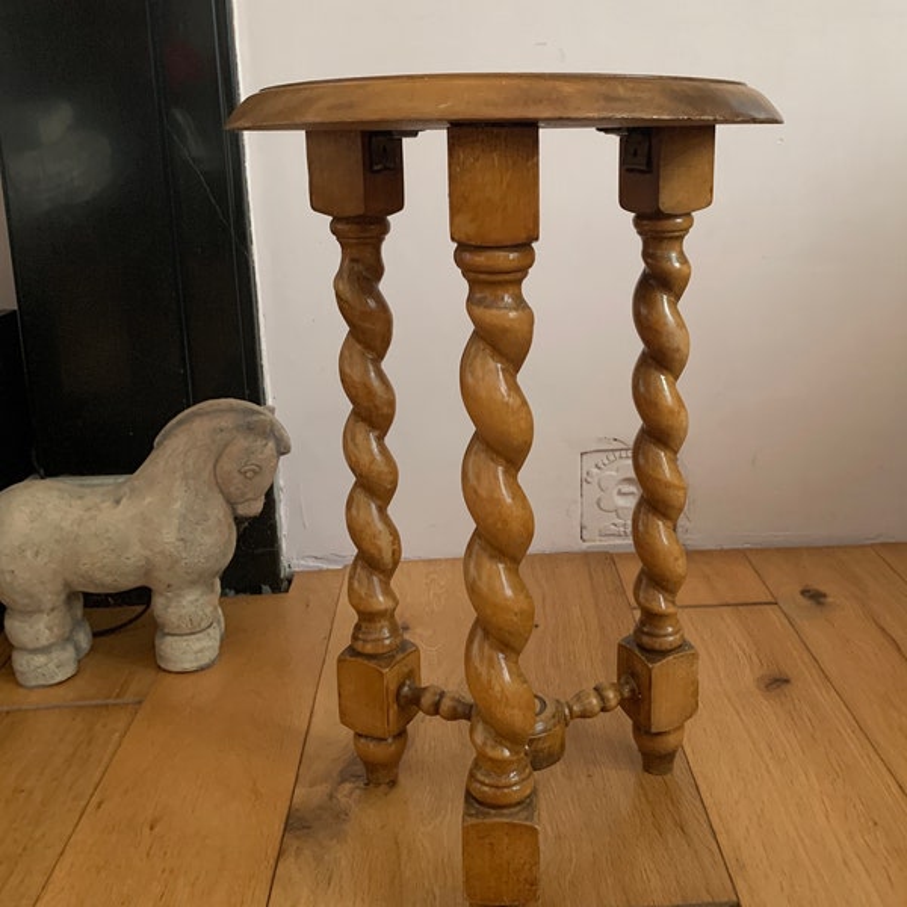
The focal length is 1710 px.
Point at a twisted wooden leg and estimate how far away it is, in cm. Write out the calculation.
Location: (366, 384)
Edge pixels: (352, 135), (380, 783)
Apparent size = sqrt((380 - 352)^2 + (783 - 135)^2) = 649 px
Real size: about 40.1 cm
Distance = focal length * real size / apparent size = 1710 * 40.1 / 649 = 105.7 cm
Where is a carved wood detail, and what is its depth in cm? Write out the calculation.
Location: (496, 522)
Edge pixels: (496, 250), (501, 803)
Apparent size = sqrt((501 - 496)^2 + (803 - 250)^2) = 553 px
Real size: about 29.9 cm
Distance = focal length * real size / apparent size = 1710 * 29.9 / 553 = 92.5 cm
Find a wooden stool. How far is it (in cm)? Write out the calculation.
Location: (501, 413)
Edge pixels: (501, 74), (513, 903)
Apparent size = sqrt((513 - 501)^2 + (903 - 74)^2) = 829 px
Real size: about 46.8 cm
Distance = focal length * real size / apparent size = 1710 * 46.8 / 829 = 96.5 cm
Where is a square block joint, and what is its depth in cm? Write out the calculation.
Location: (377, 690)
Edge pixels: (362, 733), (404, 640)
Apparent size = sqrt((404 - 362)^2 + (733 - 640)^2) = 102 px
Real size: about 6.5 cm
Distance = focal length * real size / apparent size = 1710 * 6.5 / 102 = 109.0 cm
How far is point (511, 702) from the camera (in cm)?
94.8
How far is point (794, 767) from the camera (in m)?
1.112
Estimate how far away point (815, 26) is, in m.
1.330
